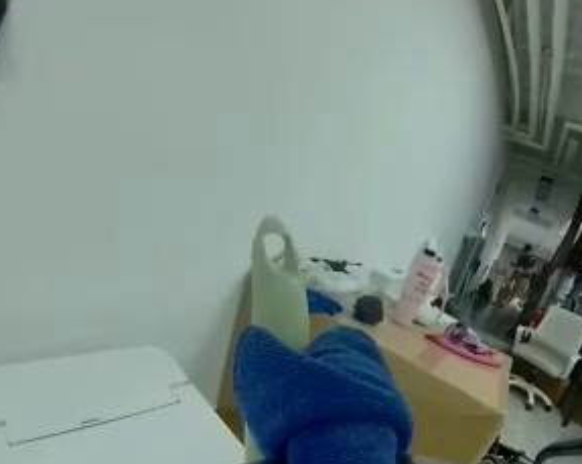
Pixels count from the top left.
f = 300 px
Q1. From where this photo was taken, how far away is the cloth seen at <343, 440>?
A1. Estimated at 6.7 cm.

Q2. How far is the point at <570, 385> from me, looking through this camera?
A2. About 175.6 cm.

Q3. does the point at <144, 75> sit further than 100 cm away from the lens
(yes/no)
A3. No.

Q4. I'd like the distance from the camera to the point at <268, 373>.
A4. That's 8.9 cm.

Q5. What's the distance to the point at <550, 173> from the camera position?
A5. Roughly 333.6 cm from the viewpoint.

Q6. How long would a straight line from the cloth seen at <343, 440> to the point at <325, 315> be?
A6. The distance is about 70.0 cm.

